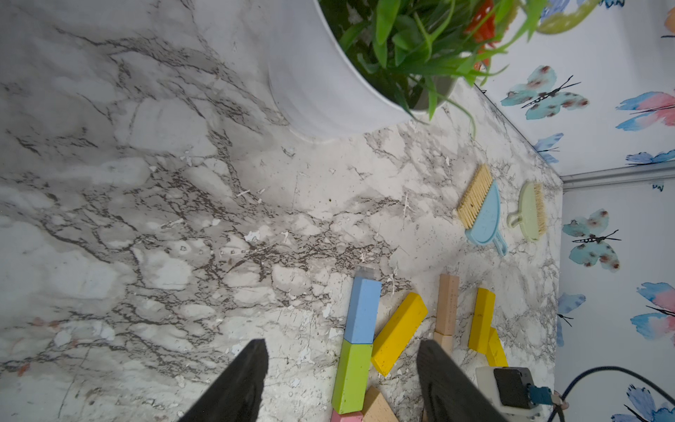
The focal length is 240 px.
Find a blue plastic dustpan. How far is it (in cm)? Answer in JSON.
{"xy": [483, 233], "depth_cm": 40.4}
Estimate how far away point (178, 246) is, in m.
0.174
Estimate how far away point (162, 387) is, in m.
0.166
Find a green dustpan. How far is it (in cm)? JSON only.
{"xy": [526, 217], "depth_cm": 49.6}
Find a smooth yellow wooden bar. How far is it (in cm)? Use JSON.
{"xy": [397, 333], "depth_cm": 26.9}
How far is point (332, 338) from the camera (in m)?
0.242
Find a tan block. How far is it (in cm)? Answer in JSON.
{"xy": [448, 283], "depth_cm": 33.2}
